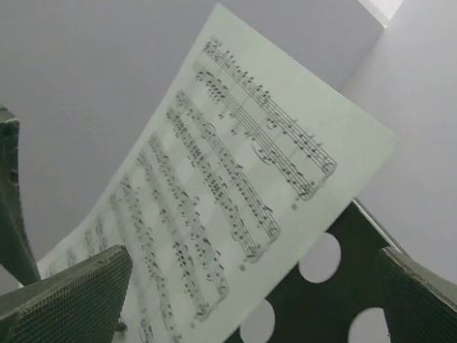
Along where the gripper points, the separation between its tips and the page is 8.7cm.
